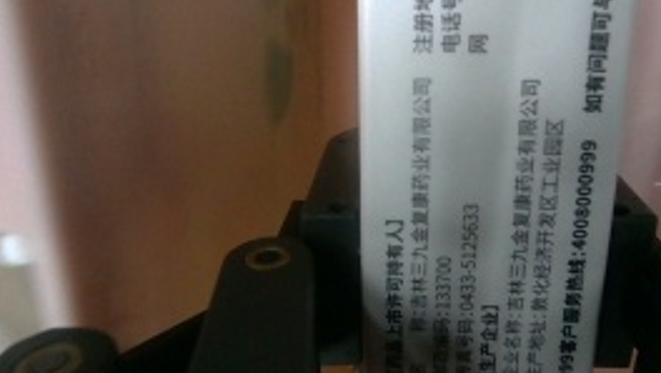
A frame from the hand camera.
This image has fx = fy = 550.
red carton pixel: Can't see any red carton.
estimated depth of the spot at (444, 369): 3.0 inches.
sensor-to-spot at (371, 16) distance: 2.5 inches.
